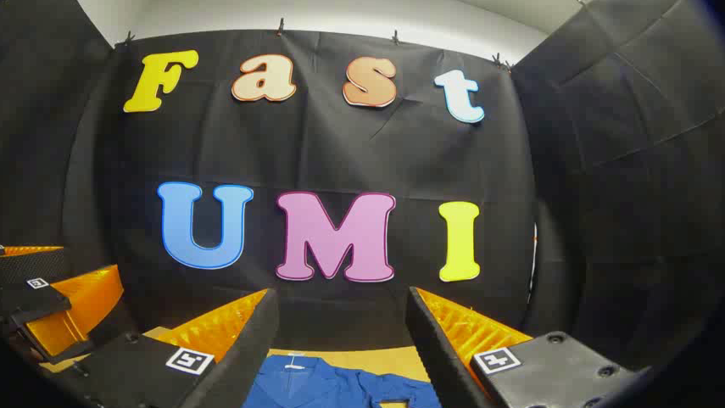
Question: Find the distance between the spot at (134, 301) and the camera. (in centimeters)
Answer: The camera is 68.8 cm from the spot at (134, 301).

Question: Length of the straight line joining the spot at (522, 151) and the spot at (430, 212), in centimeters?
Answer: It's about 55.2 cm.

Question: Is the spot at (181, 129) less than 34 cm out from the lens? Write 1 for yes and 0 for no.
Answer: 0

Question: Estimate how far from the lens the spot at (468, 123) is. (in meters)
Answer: Close to 0.968 m.

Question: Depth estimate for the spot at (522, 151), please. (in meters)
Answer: Roughly 1.003 m.

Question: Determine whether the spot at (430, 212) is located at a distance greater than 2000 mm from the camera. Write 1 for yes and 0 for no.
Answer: 0

